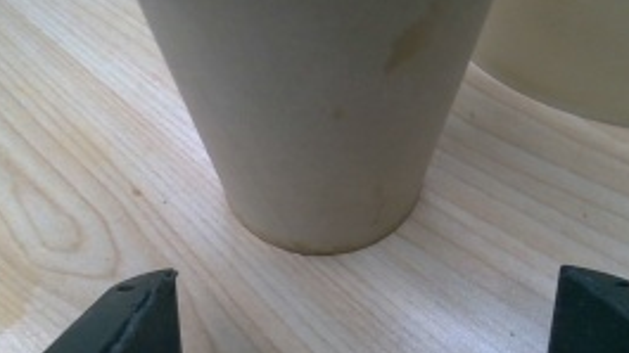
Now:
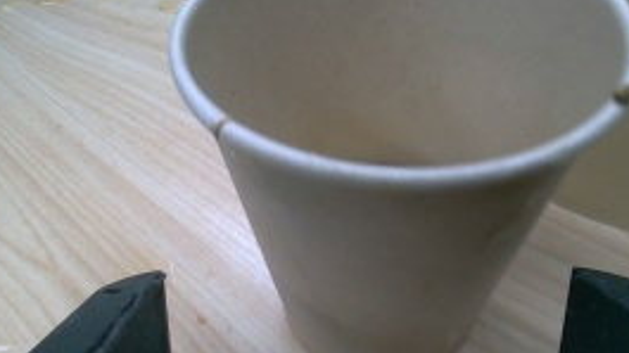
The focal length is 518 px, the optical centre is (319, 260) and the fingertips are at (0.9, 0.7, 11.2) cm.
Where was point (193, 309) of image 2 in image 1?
[128, 181]
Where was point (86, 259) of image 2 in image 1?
[21, 131]
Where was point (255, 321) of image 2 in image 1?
[192, 194]
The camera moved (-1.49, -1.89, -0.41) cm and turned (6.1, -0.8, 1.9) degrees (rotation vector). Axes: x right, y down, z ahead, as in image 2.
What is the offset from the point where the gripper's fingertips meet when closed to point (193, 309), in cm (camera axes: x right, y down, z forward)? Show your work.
Match in image 1: (128, 181)
Lens distortion: small
Corrected for the turn = (128, 181) rotated by (-6.1, 0.8, -1.9) degrees = (136, 243)
Shift in y = 243 - 309 = -66 px
Pixels from centre = 243 - 260 = -17 px
Depth = (focal length * move down - pixels from centre * move ahead) / shift = (518 * (-1.89) - (-17) * (-0.41)) / (-66) = (-979.02 - 6.97) / (-66) = -985.99 / (-66) = 14.9 cm
Right of the camera = (x - centre x) * depth / focal length = (193 - 319) * 14.9 / 518 = -3.6 cm
Down from the camera = (y - centre y) * depth / focal length = (309 - 260) * 14.9 / 518 = 1.4 cm
Offset = (right, down, depth) - fingertips = (-3.6, 1.4, 14.9) - (0.9, 0.7, 11.2) = (-4.5, 0.7, 3.7) cm
Is that point where the fingertips would close? no
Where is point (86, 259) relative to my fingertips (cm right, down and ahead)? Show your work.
Match in image 1: (21, 131)
Lens distortion: small
Corrected for the turn = (21, 131) rotated by (-6.1, 0.8, -1.9) degrees = (33, 199)
Shift in y = 199 - 259 = -60 px
Pixels from centre = 199 - 260 = -61 px
Depth = (focal length * move down - pixels from centre * move ahead) / shift = (518 * (-1.89) - (-61) * (-0.41)) / (-60) = (-979.02 - 25.01) / (-60) = -1004.03 / (-60) = 16.7 cm
Right of the camera = (x - centre x) * depth / focal length = (86 - 319) * 16.7 / 518 = -7.5 cm
Down from the camera = (y - centre y) * depth / focal length = (259 - 260) * 16.7 / 518 = 0.0 cm
Offset = (right, down, depth) - fingertips = (-7.5, 0.0, 16.7) - (0.9, 0.7, 11.2) = (-8.4, -0.7, 5.5) cm
Is that point where the fingertips would close? no
